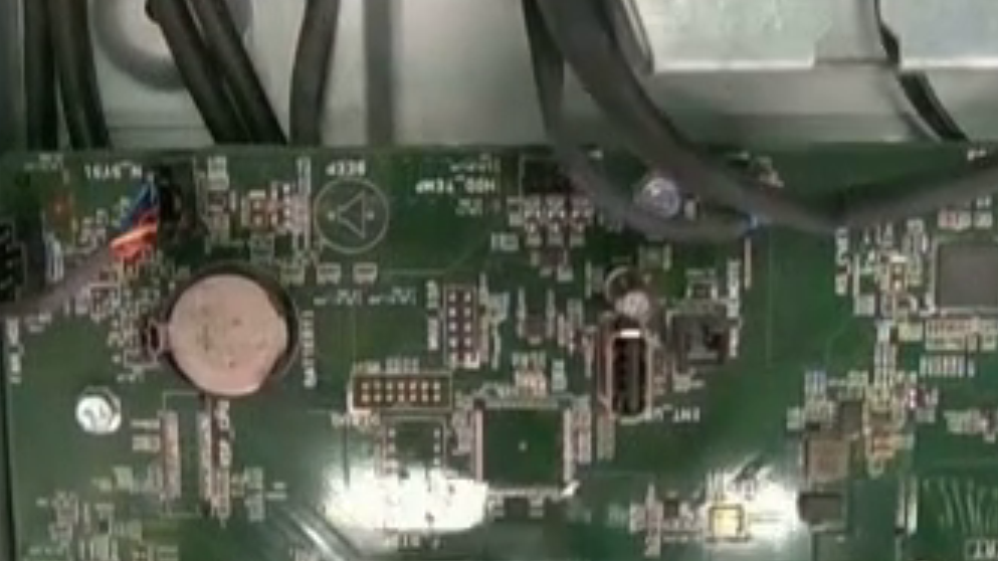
| breadth of the coin battery | 0.02 meters |
